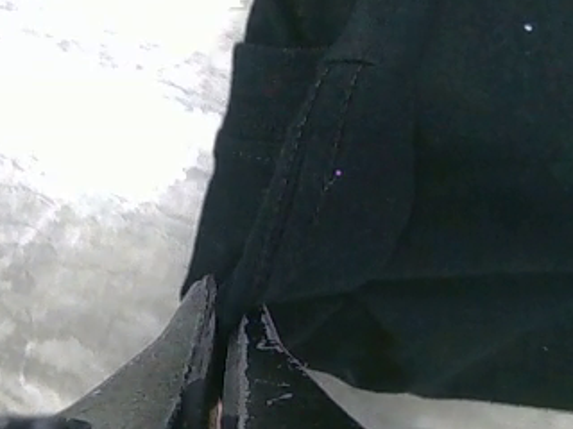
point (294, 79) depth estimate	16.7 cm
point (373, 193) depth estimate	17.2 cm
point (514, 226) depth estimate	17.6 cm
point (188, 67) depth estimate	16.8 cm
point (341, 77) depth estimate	16.6 cm
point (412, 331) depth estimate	17.8 cm
